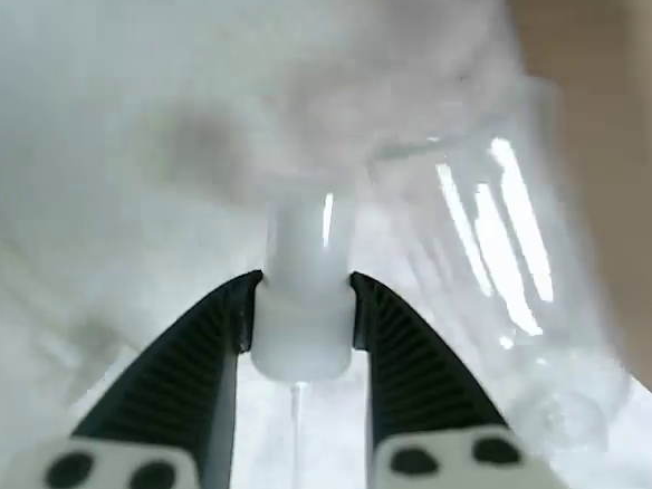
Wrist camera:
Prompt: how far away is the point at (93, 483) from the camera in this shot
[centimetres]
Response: 7.0

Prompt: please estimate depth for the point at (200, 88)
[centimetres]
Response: 13.1

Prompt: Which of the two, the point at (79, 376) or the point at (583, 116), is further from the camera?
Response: point at (79, 376)

